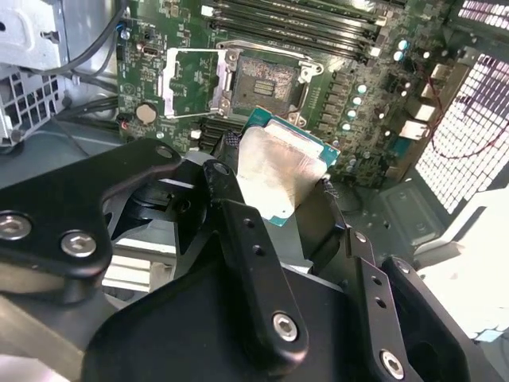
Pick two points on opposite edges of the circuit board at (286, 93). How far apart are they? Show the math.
True size ≈ 29.6 cm
Endpoints: (119, 93), (421, 93)
Size in the image = 421 - 119 = 302 px
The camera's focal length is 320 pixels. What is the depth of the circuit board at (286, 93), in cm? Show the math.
Distance from the camera = focal length × true size / size in the image = 320 × 29.6 / 302 = 31.4 cm
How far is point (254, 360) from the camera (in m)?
0.059
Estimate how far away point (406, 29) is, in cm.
27.7
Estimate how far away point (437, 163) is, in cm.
28.2
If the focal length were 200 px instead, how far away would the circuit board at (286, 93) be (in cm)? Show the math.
Distance from the camera = focal length × true size / size in the image = 200 × 29.6 / 302 = 19.6 cm
